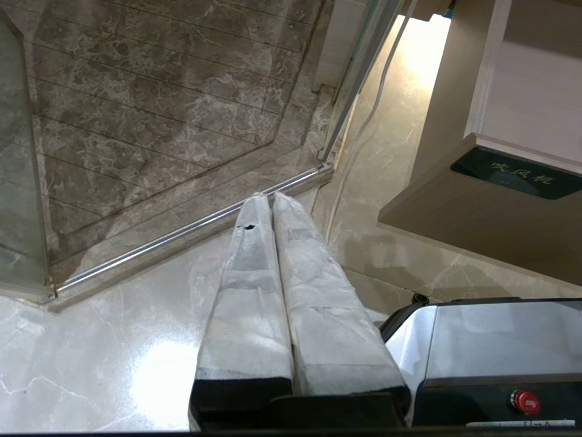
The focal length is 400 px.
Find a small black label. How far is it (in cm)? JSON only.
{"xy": [522, 180], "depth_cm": 31.6}
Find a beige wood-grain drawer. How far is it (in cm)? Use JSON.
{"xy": [510, 226], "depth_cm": 40.3}
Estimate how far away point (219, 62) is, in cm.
80.1
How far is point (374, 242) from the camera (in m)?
0.710
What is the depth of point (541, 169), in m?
0.293
